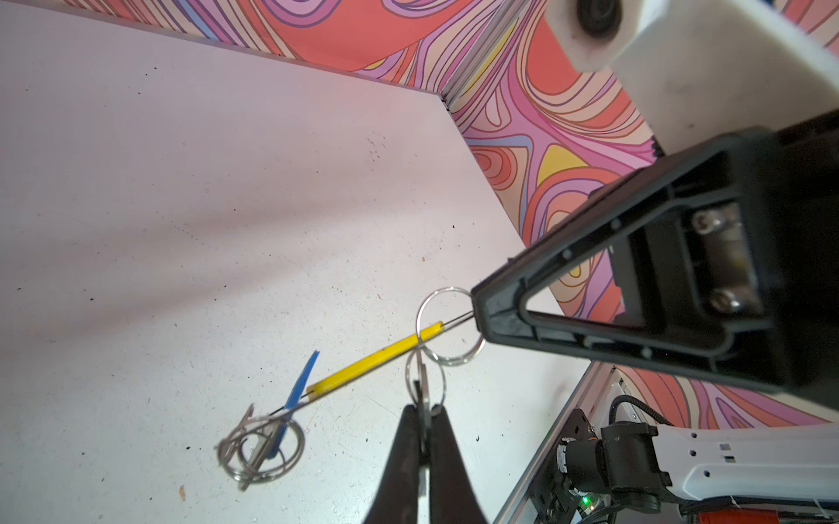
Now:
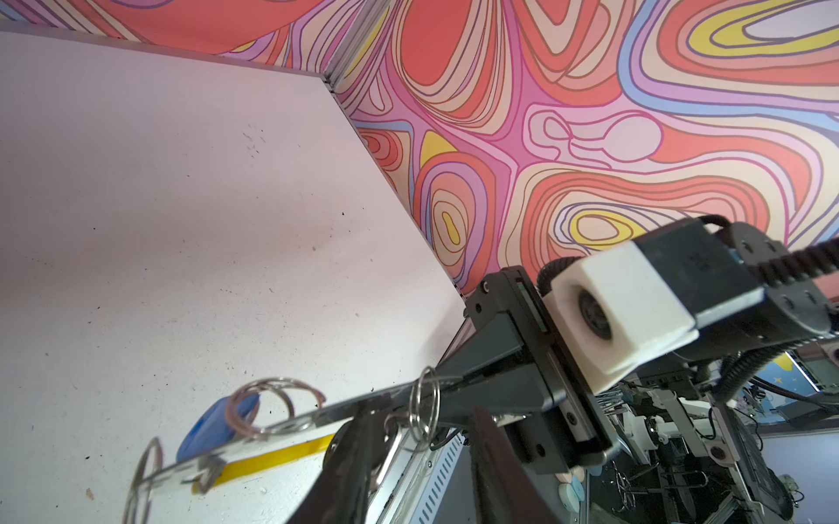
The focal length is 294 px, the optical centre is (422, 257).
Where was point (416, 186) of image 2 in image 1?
[529, 207]
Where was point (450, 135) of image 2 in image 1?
[580, 147]
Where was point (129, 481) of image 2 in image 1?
[220, 488]
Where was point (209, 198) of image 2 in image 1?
[332, 195]
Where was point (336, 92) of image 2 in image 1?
[451, 110]
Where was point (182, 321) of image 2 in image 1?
[294, 314]
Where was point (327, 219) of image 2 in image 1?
[437, 230]
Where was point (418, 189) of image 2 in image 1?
[532, 211]
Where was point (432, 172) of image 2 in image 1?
[552, 191]
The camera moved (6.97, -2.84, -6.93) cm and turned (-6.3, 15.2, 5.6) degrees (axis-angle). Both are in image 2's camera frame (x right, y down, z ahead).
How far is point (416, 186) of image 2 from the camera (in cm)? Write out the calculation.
In image 1: (529, 207)
Lens distortion: small
With the camera's turn undone = (529, 207) rotated by (6.3, -15.2, -5.6) degrees = (442, 170)
Disparity in x = 442 - 416 = 26 px
Pixels from centre = 442 - 422 = 20 px
Depth = (focal length × move right - pixels from centre × move ahead) / disparity = (294 × 6.97 - 20 × (-6.93)) / 26 = (2049.18 - (-138.6)) / 26 = 2187.78 / 26 = 84.1 cm
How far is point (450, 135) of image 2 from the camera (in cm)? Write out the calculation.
In image 1: (580, 147)
Lens distortion: small
With the camera's turn undone = (580, 147) rotated by (6.3, -15.2, -5.6) degrees = (483, 110)
Disparity in x = 483 - 450 = 33 px
Pixels from centre = 483 - 422 = 61 px
Depth = (focal length × move right - pixels from centre × move ahead) / disparity = (294 × 6.97 - 61 × (-6.93)) / 33 = (2049.18 - (-422.73)) / 33 = 2471.91 / 33 = 74.9 cm
